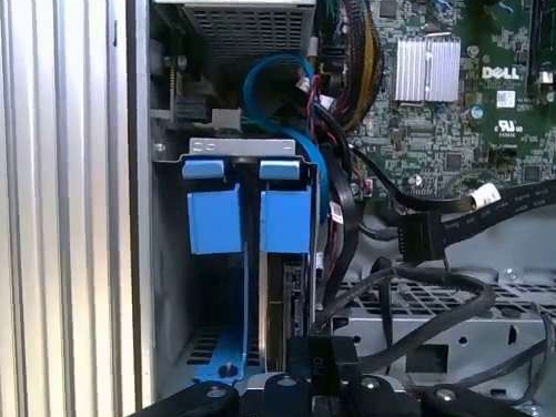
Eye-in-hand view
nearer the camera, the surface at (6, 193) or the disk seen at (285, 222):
the disk seen at (285, 222)
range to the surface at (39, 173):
339 millimetres
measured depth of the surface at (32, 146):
337 millimetres
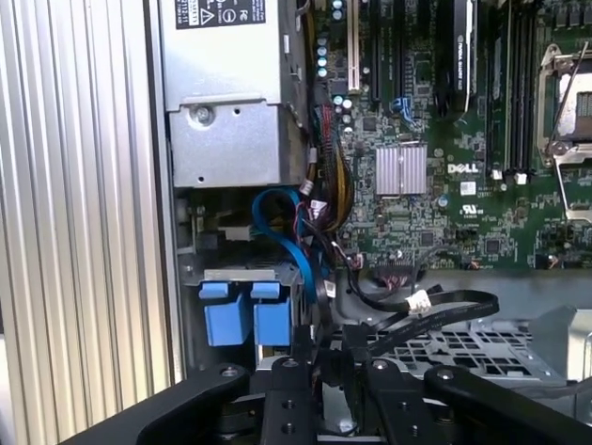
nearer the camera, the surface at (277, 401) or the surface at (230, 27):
the surface at (277, 401)
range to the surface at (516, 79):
305 millimetres
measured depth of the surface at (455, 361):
293 millimetres
